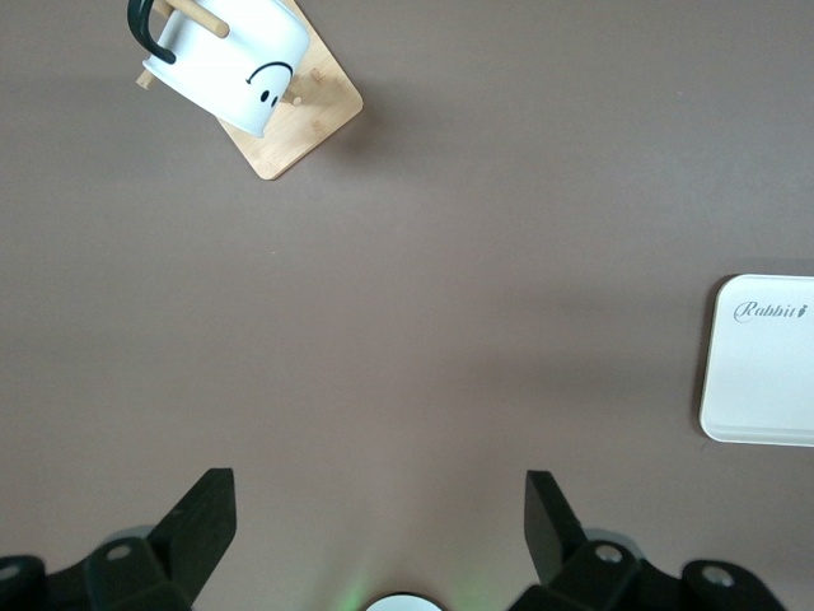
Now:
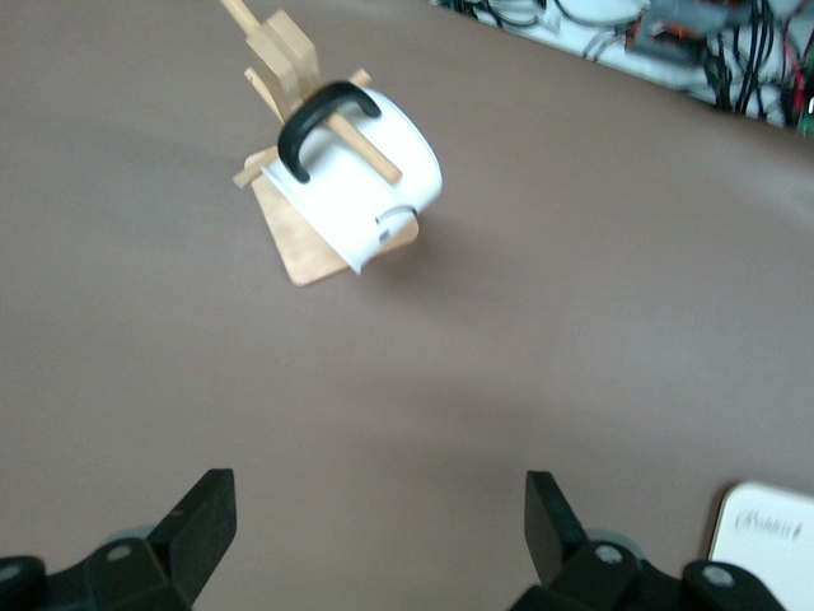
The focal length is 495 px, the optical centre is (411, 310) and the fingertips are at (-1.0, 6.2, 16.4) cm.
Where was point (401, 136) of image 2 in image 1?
out of view
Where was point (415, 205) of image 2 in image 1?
[285, 60]
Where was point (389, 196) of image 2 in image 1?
[250, 56]
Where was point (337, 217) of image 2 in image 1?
[212, 87]
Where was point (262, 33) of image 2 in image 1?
out of view
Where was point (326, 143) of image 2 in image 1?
[179, 20]
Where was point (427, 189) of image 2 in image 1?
[288, 41]
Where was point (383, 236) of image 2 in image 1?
[264, 96]
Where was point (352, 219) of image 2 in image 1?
[226, 86]
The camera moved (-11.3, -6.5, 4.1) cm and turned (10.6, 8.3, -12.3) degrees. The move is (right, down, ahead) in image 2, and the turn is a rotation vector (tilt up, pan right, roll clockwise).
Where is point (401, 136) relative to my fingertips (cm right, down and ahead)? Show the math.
Match in image 1: out of view, so can't triangulate
Depth ≈ 29.8 cm
Right of the camera = (x - centre x) · depth / focal length = (401 - 411) · 29.8 / 495 = -0.6 cm
Down from the camera = (y - centre y) · depth / focal length = (136 - 310) · 29.8 / 495 = -10.5 cm
From the fingertips = (right, down, depth) - fingertips = (-0.6, -10.5, 29.8) - (-1.0, 6.2, 16.4) = (0.4, -16.7, 13.4) cm
Between the fingers? no
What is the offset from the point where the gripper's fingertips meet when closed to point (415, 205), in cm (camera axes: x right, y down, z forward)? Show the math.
Match in image 1: (285, 60)
Lens distortion: small
Corrected for the turn = (285, 60) rotated by (-10.6, -8.3, 12.3) degrees = (264, 131)
Shift in x = 264 - 415 = -151 px
Pixels from centre = 264 - 411 = -147 px
Depth = (focal length · move right - pixels from centre · move ahead) / shift = (495 · (-11.3) - (-147) · 4.1) / (-151) = (-5593.5 - (-602.7)) / (-151) = -4990.8 / (-151) = 33.1 cm
Right of the camera = (x - centre x) · depth / focal length = (415 - 411) · 33.1 / 495 = 0.3 cm
Down from the camera = (y - centre y) · depth / focal length = (205 - 310) · 33.1 / 495 = -7.0 cm
From the fingertips = (right, down, depth) - fingertips = (0.3, -7.0, 33.1) - (-1.0, 6.2, 16.4) = (1.3, -13.2, 16.7) cm
Between the fingers? no
